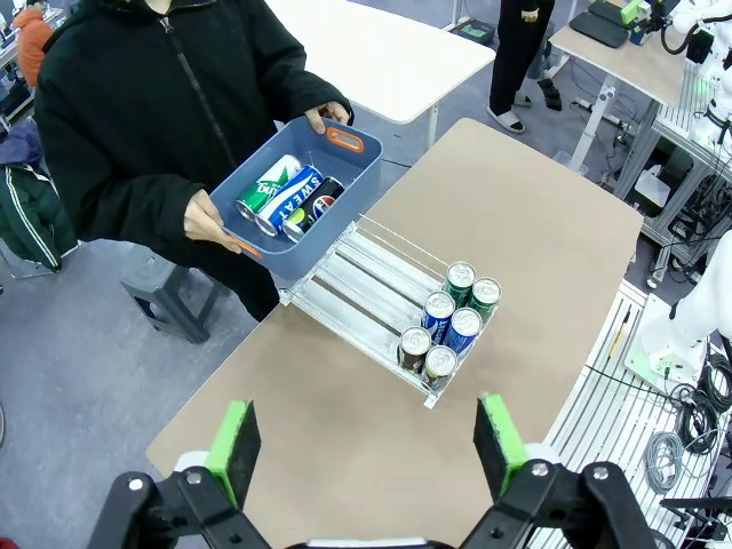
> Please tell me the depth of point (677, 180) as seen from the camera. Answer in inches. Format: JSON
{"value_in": 69}
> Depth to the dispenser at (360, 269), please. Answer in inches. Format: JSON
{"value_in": 35}
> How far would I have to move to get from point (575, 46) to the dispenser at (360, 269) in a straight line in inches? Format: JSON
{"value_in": 56}
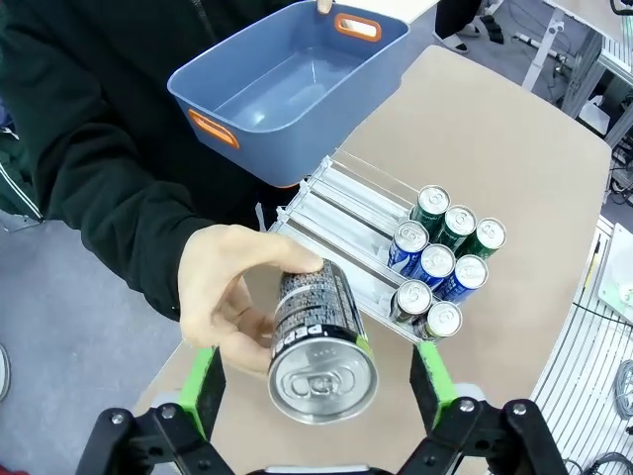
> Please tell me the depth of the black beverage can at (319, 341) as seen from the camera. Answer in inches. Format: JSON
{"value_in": 6}
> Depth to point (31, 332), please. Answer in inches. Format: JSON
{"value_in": 61}
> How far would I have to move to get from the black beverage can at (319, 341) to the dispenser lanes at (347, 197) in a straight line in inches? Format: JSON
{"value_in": 22}
